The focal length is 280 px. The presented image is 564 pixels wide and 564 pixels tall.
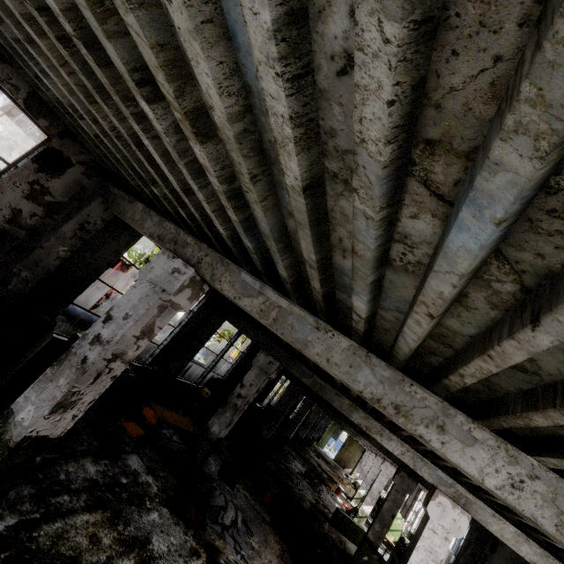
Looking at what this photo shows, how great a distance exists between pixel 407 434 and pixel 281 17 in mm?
8571

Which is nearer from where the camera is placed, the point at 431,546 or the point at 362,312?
the point at 362,312

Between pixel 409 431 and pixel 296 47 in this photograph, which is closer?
pixel 296 47

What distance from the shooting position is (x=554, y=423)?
205 centimetres

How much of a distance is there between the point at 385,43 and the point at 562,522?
11.8 feet

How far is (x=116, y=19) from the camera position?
1899mm

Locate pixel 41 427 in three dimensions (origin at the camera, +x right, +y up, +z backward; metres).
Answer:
(-3.10, -1.88, -3.64)

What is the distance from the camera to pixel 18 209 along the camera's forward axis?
497cm

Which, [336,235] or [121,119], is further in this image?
[121,119]

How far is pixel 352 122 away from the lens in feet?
4.60

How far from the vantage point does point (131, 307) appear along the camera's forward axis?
13.5 ft

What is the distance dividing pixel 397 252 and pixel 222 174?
1.66 m

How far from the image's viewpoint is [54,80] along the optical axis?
3.44 m

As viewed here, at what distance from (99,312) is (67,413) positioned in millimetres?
8101

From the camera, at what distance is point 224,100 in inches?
65.8

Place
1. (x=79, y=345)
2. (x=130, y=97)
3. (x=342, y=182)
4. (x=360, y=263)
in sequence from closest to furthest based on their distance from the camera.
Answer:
(x=342, y=182) < (x=360, y=263) < (x=130, y=97) < (x=79, y=345)

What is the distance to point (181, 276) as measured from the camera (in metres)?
4.20

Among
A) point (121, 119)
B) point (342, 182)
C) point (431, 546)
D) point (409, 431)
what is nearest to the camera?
point (342, 182)

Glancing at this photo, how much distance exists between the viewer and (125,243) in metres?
6.82

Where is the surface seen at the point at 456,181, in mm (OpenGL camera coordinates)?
(796, 458, -1290)

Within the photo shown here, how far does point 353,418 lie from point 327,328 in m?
6.20

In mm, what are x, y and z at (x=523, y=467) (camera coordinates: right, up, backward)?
(2075, -1597, -2428)

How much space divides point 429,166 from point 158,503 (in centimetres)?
770
